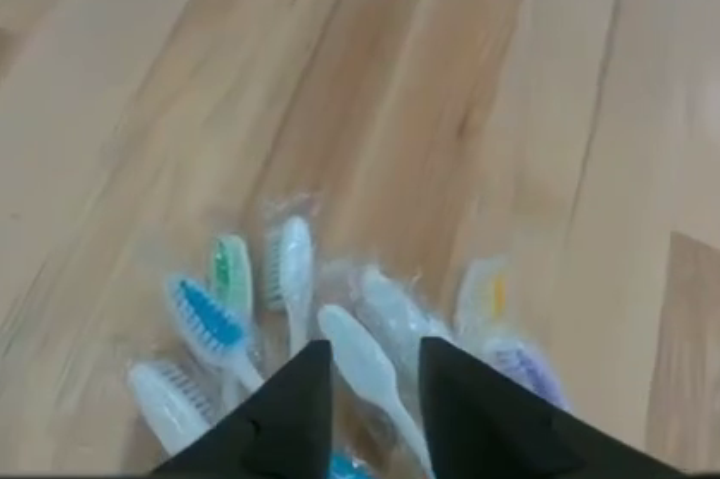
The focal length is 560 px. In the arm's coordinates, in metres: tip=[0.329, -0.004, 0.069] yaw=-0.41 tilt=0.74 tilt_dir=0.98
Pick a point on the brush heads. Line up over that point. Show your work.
Brush heads: pixel (296, 266)
Where the gripper would land: (323, 408)
Error right in the picture ≈ -0.012 m
Error up in the picture ≈ 0.043 m
Picture right, in the arm's axes = (cos(yaw), sin(yaw)) = (cos(-0.41), sin(-0.41)) = (0.917, -0.399)
Picture up, in the arm's axes = (-sin(yaw), cos(yaw)) = (0.399, 0.917)
Move = error right × picture right + error up × picture up = -0.012 × (0.917, -0.399) + 0.043 × (0.399, 0.917) = (0.006, 0.044) m
New position = tip + move = (0.329, -0.004) + (0.006, 0.044) = (0.335, 0.040) m
Length of the move = √(0.006² + 0.044²) = 0.044 m
Already lined up (within 0.02 m)? 0.044 ≥ 0.02, so no
